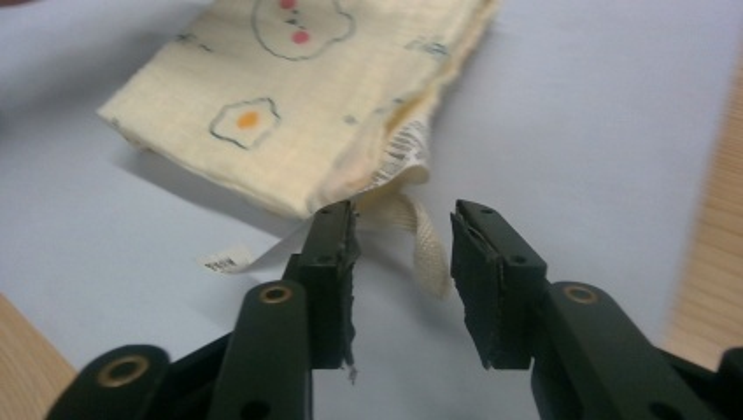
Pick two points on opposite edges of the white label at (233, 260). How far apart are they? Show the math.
True size ≈ 1.8 cm
Opposite edges: (208, 269), (251, 254)
Apparent size = √((251 − 208)² + (269 − 254)²) = 46 px
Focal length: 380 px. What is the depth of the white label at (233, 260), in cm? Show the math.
Distance from the camera = focal length × true size / apparent size = 380 × 1.8 / 46 = 14.9 cm
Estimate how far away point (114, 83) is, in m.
0.224
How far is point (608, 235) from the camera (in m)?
0.134
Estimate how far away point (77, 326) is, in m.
0.147
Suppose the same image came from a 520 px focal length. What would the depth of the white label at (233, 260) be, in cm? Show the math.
Distance from the camera = focal length × true size / apparent size = 520 × 1.8 / 46 = 20.3 cm
